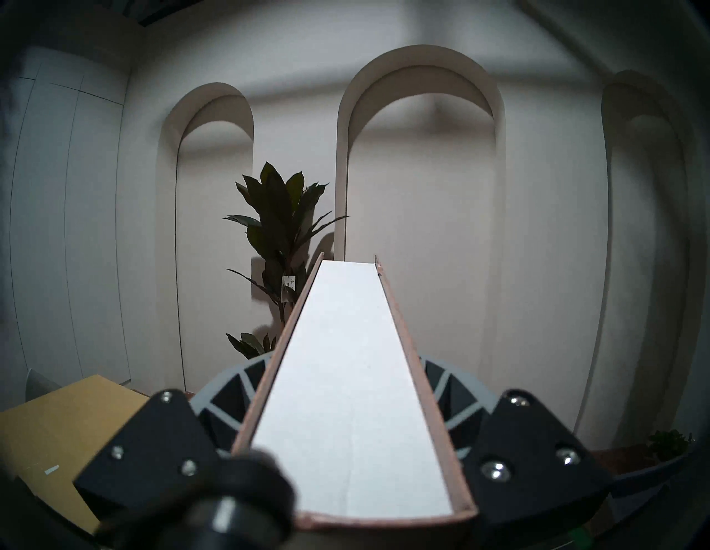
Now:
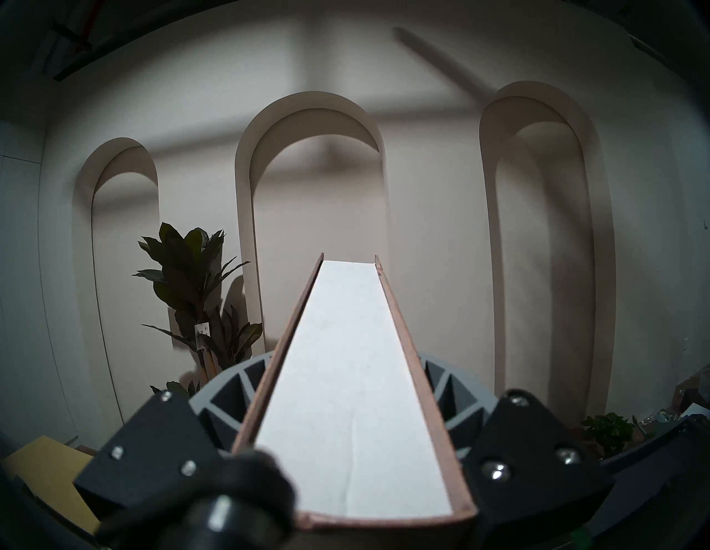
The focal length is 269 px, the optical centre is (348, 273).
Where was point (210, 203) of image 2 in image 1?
[308, 154]
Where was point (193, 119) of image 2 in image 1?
[296, 67]
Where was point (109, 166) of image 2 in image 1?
[199, 113]
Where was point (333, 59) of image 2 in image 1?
[450, 16]
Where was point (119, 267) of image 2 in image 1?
[204, 214]
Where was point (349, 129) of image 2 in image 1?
[461, 90]
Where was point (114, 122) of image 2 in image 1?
[209, 67]
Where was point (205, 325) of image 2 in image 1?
[292, 278]
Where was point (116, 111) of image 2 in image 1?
[211, 56]
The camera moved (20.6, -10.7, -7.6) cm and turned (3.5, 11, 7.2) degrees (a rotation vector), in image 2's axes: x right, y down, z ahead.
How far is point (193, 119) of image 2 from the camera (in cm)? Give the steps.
Same point in image 1: (296, 67)
Lens distortion: too large to triangulate
Depth ≈ 138.7 cm
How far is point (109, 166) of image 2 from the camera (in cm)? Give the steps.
Same point in image 1: (199, 113)
Lens distortion: too large to triangulate
Depth ≈ 162.8 cm
